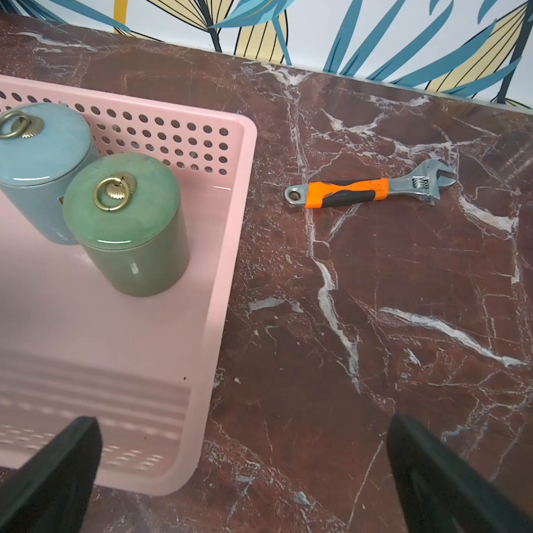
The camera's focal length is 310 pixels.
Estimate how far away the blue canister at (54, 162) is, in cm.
22.7
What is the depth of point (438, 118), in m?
0.414
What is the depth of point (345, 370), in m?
0.257
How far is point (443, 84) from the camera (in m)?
0.463
